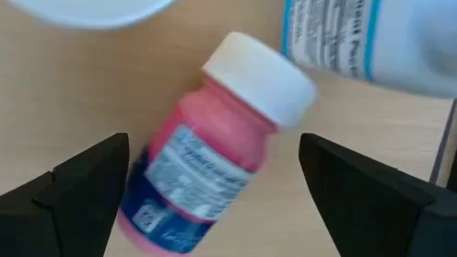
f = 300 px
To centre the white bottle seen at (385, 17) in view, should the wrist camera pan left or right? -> right
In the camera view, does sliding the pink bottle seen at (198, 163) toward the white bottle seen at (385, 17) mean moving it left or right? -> right
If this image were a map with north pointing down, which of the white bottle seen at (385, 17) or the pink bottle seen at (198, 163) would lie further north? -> the pink bottle
